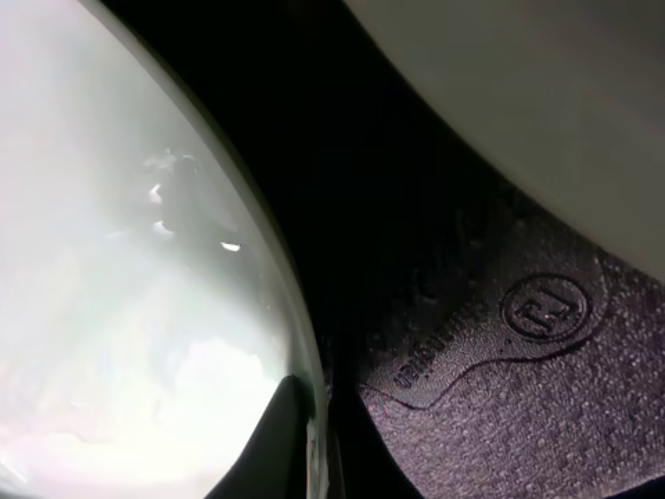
Seen from the camera, the point at x=147, y=160 lies at a depth of 8 centimeters.
The point at x=184, y=117 appears at a camera distance of 8 centimeters.
Taking depth into account, the point at x=520, y=54 and the point at x=478, y=327 are 5 centimeters apart.
